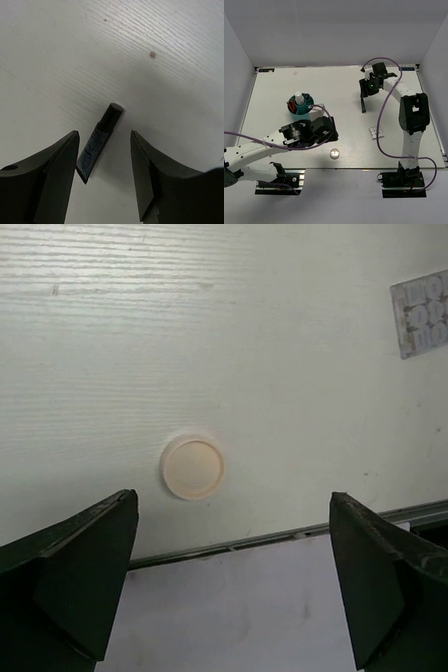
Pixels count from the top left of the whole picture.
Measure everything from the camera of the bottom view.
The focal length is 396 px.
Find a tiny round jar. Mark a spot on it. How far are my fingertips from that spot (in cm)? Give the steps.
Where the fingertips would meet: pixel (231, 500), depth ~ 14.9 cm
Tiny round jar: pixel (193, 467), depth ~ 30.4 cm
Ahead = object depth - fingertip depth = 30.4 - 14.9 = 15.5 cm
Right of the fingertips ~ -3.5 cm
Down from the fingertips ~ -0.8 cm
Total distance = sqrt(ahead**2 + right**2 + down**2) = sqrt(15.5**2 + (-3.5)**2 + (-0.8)**2) = 15.9 cm
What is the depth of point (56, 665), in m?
0.090
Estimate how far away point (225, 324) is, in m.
0.302
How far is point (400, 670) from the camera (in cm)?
8.2
